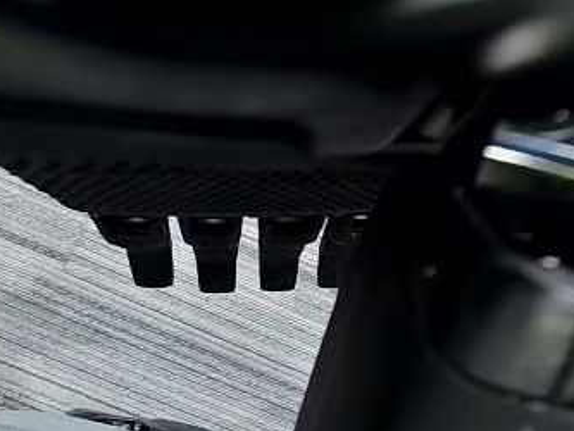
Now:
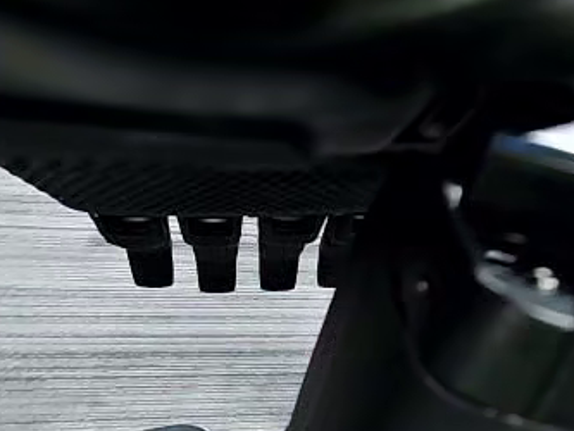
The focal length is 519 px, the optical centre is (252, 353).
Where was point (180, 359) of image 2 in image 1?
[239, 370]
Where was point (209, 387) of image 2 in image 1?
[255, 408]
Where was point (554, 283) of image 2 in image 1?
on the gripper
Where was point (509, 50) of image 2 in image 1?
on the gripper
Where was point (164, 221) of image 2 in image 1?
on the gripper
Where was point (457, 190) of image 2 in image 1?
on the gripper
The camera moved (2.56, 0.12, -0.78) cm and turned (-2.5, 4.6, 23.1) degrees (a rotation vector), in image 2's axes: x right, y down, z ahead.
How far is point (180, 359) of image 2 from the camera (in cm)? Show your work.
In image 1: (239, 370)
Lens distortion: small
Without the rotation = (239, 370) rotated by (2.5, -4.6, -23.1) degrees = (202, 360)
Shift in x = 202 - 180 = 22 px
Pixels from centre = 202 - 252 = -50 px
Depth = (focal length * move right - pixels from centre * move ahead) / shift = (519 * 2.56 - (-50) * (-0.78)) / 22 = (1328.64 - 39) / 22 = 1289.64 / 22 = 58.6 cm
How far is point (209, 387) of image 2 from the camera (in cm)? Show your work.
In image 1: (255, 408)
Lens distortion: small
Without the rotation = (255, 408) rotated by (2.5, -4.6, -23.1) degrees = (231, 389)
Shift in x = 231 - 209 = 22 px
Pixels from centre = 231 - 252 = -21 px
Depth = (focal length * move right - pixels from centre * move ahead) / shift = (519 * 2.56 - (-21) * (-0.78)) / 22 = (1328.64 - 16.38) / 22 = 1312.26 / 22 = 59.6 cm
